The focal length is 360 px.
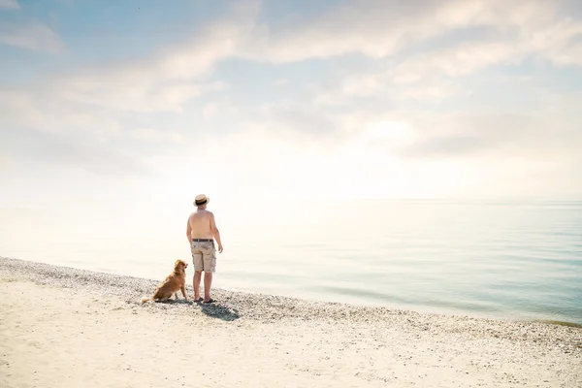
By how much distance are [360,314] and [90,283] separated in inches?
392

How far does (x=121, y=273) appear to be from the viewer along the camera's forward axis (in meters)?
19.5

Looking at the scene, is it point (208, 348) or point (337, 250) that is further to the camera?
point (337, 250)

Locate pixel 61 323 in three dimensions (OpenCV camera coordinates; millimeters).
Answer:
(-5023, 2836, 7930)

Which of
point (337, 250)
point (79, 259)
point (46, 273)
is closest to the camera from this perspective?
point (46, 273)

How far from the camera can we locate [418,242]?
120ft

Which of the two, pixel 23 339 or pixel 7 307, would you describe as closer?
pixel 23 339

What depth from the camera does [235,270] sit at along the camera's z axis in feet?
69.6

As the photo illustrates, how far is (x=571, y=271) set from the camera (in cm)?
2166

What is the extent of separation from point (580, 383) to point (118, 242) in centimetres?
3473

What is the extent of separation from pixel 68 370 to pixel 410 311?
9897 mm

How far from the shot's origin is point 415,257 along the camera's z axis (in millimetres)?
27203

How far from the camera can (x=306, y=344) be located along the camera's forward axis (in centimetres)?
770

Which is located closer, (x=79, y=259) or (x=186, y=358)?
(x=186, y=358)

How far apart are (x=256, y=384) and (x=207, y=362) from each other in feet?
3.92

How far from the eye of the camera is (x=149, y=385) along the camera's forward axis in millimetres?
5488

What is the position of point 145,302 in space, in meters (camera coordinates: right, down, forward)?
(-4.17, 3.11, 10.42)

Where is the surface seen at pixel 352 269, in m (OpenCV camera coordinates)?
(3.81, 4.64, 22.38)

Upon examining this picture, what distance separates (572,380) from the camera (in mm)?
6516

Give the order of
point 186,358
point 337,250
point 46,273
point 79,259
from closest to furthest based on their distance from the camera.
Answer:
point 186,358 → point 46,273 → point 79,259 → point 337,250

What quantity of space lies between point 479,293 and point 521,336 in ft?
25.6

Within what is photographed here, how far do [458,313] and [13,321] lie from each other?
44.5 feet

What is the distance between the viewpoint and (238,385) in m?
5.68
